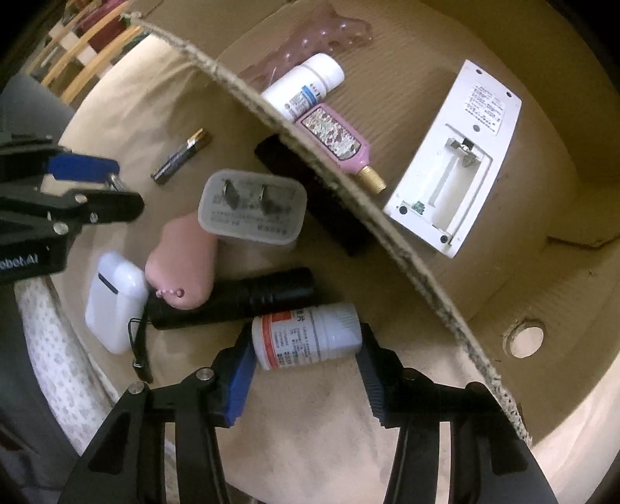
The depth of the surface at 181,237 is 9.5 cm.
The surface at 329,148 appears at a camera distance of 10.1 cm.
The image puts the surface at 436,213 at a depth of 9.5 cm.
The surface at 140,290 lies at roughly 10.0 cm from the camera.
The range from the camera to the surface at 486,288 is 10.8 cm.
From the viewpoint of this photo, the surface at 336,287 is 11.2 cm away.
